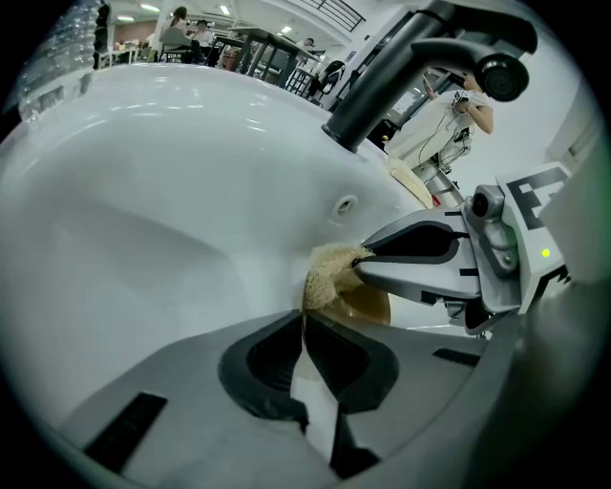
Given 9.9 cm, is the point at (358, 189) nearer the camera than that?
no
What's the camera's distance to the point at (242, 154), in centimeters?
7.4 cm
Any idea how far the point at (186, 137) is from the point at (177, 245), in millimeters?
67 mm
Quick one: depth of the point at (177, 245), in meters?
0.077 m
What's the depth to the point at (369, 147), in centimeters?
18.2 cm
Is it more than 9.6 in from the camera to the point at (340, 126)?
no
